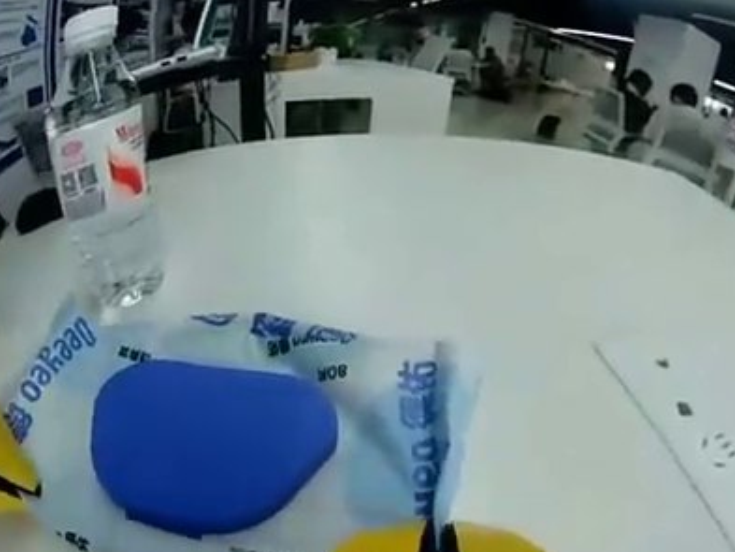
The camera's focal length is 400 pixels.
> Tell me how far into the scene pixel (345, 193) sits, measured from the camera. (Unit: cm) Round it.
About 37 cm from the camera.
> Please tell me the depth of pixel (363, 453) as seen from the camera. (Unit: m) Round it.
Looks like 0.13 m.
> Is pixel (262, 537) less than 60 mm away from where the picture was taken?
no
